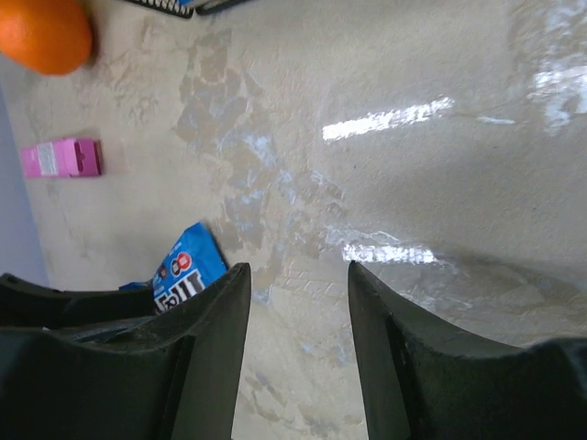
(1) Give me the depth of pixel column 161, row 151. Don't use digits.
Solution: thirty centimetres
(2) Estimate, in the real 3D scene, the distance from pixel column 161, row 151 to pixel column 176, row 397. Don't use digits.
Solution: twenty-seven centimetres
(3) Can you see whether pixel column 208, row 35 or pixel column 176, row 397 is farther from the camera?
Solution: pixel column 208, row 35
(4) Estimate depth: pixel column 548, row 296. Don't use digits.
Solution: fourteen centimetres
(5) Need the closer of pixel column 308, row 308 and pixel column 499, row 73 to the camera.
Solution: pixel column 499, row 73
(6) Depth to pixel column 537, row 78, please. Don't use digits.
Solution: thirteen centimetres
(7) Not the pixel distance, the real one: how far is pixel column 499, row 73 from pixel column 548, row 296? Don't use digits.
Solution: nine centimetres
